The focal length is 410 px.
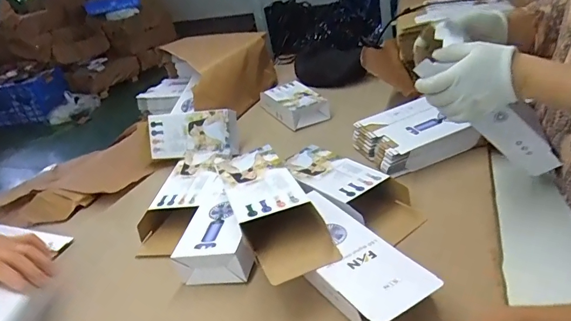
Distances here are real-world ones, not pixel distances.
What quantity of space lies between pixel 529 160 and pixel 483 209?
0.633ft

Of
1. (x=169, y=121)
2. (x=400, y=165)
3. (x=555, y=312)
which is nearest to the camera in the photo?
(x=555, y=312)

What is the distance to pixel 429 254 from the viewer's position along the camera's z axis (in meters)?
0.76

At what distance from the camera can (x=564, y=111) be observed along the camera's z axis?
57.1 centimetres

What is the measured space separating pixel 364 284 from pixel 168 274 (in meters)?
0.29

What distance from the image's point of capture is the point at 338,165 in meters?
0.68

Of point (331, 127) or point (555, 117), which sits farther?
point (331, 127)

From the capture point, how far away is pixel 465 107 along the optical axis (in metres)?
0.54

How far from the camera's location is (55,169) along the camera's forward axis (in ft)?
3.61

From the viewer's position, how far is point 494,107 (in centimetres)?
53.5

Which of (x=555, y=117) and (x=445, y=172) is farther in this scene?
(x=445, y=172)

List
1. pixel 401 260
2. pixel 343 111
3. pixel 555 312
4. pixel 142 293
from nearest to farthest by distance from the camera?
pixel 555 312, pixel 401 260, pixel 142 293, pixel 343 111

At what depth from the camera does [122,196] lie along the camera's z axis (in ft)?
2.74

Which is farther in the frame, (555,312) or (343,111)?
(343,111)

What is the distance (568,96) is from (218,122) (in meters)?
0.61

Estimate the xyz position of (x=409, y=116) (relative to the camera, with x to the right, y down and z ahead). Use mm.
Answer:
(235, -83, 780)

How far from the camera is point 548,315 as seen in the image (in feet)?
1.06

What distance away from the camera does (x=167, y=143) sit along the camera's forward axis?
895mm

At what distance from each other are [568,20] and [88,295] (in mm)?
779

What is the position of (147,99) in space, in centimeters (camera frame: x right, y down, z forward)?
(-38.4, -17.0, 114.6)

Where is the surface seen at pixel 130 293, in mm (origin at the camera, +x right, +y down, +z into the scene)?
(-218, 187, 582)

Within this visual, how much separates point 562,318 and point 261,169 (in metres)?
0.40

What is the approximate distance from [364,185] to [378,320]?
9.76 inches
